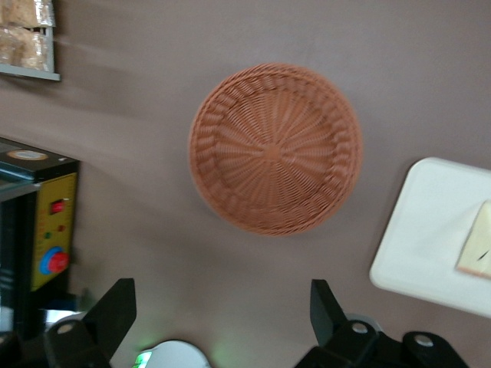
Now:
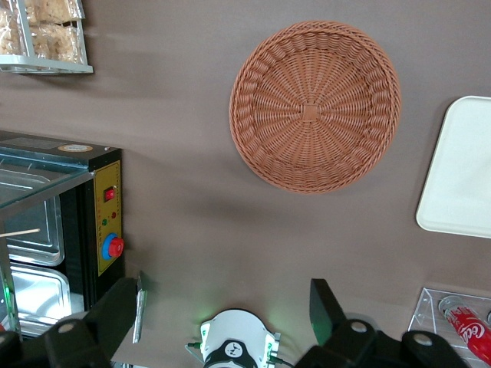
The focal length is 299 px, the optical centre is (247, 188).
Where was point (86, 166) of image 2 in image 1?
[31, 177]
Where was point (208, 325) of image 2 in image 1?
[148, 354]
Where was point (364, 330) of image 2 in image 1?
on the gripper
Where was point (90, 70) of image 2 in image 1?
[56, 78]
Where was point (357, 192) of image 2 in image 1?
[314, 238]
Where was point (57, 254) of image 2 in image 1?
out of view
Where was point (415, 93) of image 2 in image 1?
[380, 147]
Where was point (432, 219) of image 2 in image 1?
[386, 276]
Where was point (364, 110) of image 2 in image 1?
[327, 157]
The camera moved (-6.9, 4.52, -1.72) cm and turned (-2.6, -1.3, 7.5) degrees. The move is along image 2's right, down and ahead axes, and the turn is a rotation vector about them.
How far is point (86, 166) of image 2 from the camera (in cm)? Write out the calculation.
Match in image 1: (31, 177)
Lens distortion: small
Corrected for the turn = (31, 177) rotated by (2.6, 1.3, -7.5) degrees = (41, 191)
Parallax in x = 41 − 86 = -45 px
Pixels from centre = 41 − 247 = -206 px
Depth = (focal length × move right − pixels from centre × move ahead) / parallax = (299 × (-6.9) − (-206) × (-1.72)) / (-45) = (-2063.1 − 354.32) / (-45) = -2417.42 / (-45) = 53.7 cm
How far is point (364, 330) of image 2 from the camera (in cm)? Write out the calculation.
Match in image 1: it moves with the camera, so can't triangulate
Estimated depth ≈ 10.1 cm
